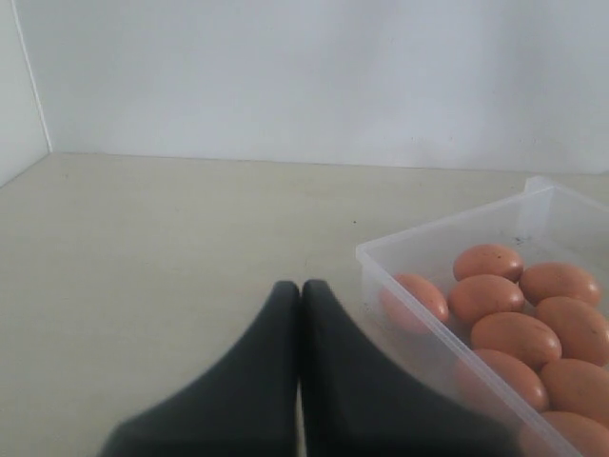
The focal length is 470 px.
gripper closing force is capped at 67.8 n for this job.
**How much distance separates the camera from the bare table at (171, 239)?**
523 mm

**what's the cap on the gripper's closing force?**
67.8 n

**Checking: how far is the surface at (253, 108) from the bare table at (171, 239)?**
248 mm

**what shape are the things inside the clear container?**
they're rounded ovals, like eggs.

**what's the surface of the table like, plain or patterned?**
plain and smooth

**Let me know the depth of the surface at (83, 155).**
740 mm

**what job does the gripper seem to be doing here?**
probably picking or placing egg-like objects

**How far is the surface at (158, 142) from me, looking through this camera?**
724 mm

